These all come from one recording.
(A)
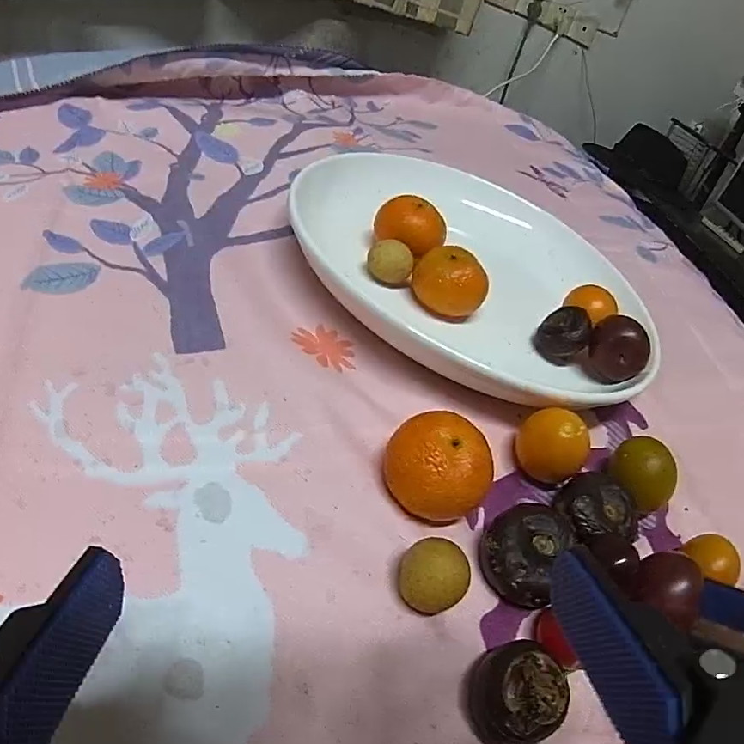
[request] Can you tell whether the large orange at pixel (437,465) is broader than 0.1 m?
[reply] no
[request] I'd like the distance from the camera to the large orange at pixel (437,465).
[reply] around 0.193 m
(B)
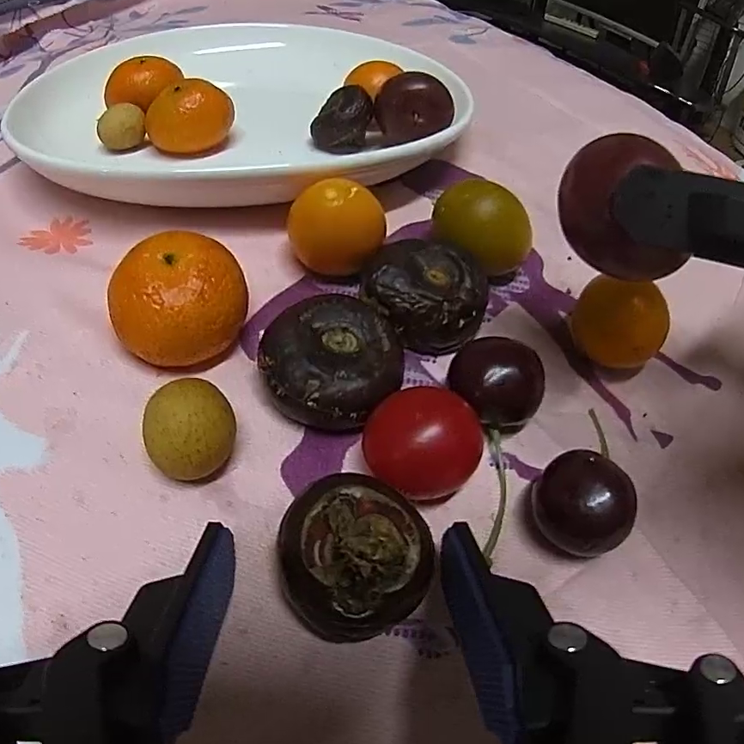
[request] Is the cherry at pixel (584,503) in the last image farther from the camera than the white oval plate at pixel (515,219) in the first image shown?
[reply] no
